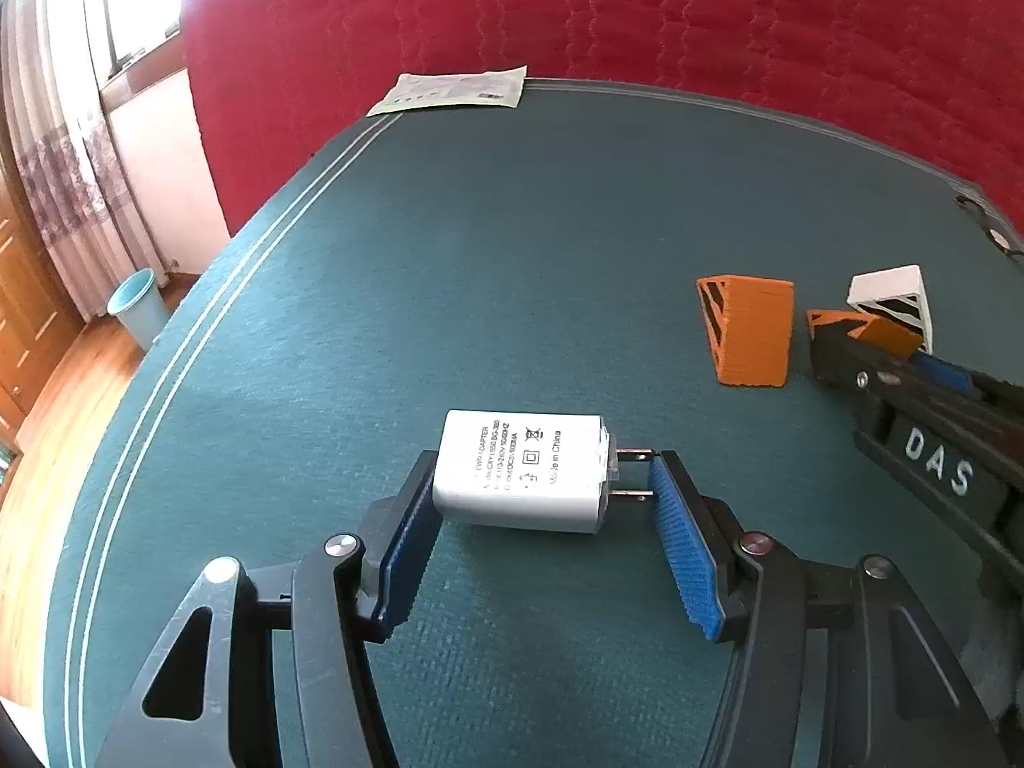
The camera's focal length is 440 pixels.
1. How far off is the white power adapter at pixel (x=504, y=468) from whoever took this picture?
The camera is 10.3 cm from the white power adapter at pixel (x=504, y=468).
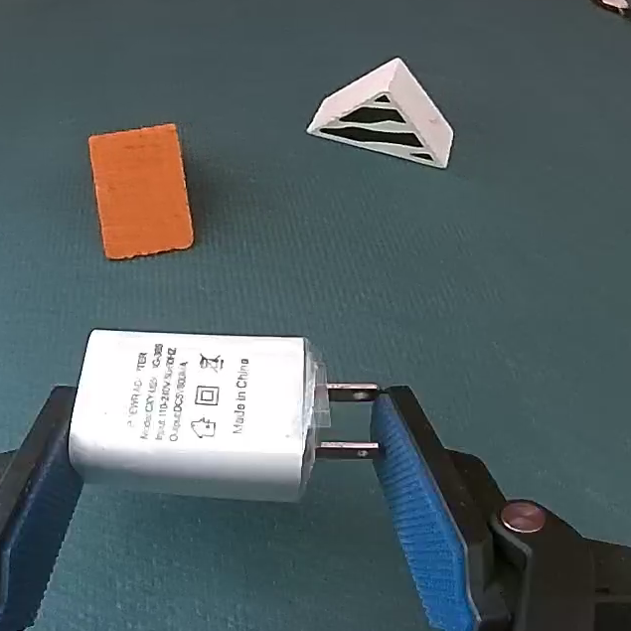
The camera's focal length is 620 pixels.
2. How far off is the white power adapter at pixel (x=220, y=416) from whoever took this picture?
The camera is 10.1 cm from the white power adapter at pixel (x=220, y=416).
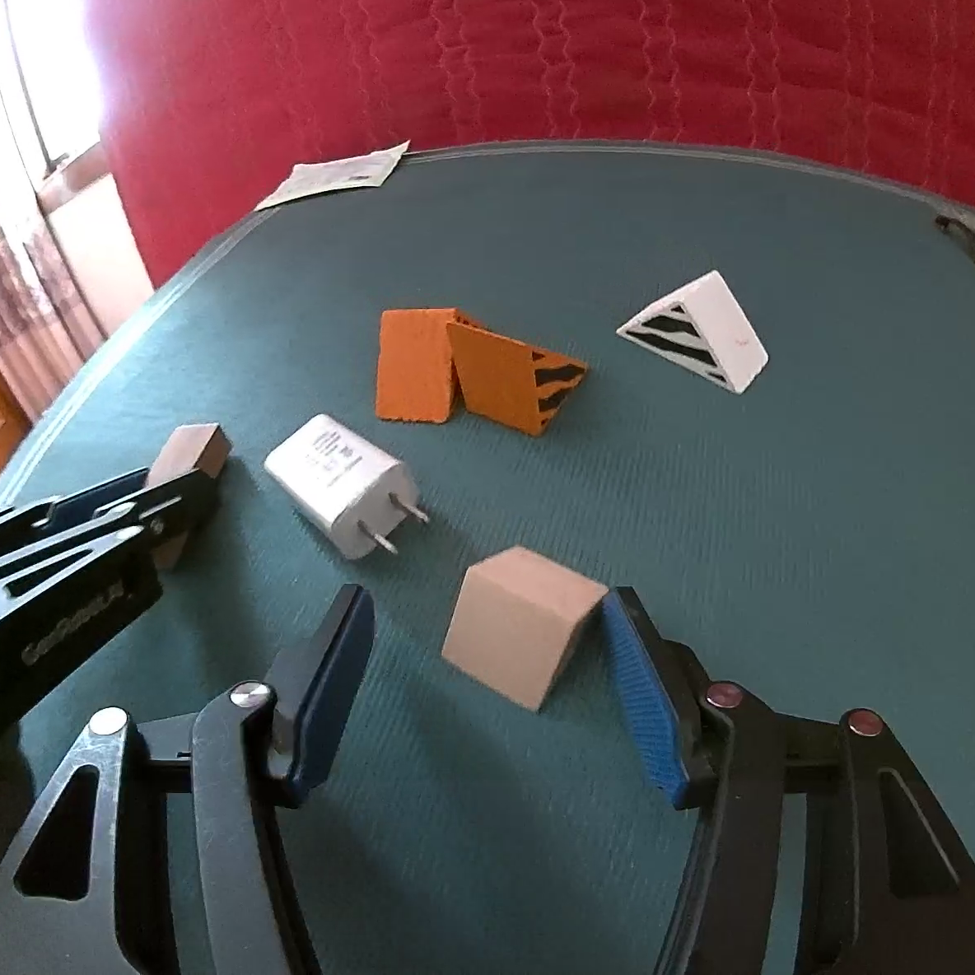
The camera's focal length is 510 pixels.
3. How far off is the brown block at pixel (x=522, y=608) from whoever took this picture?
The camera is 11.1 cm from the brown block at pixel (x=522, y=608).
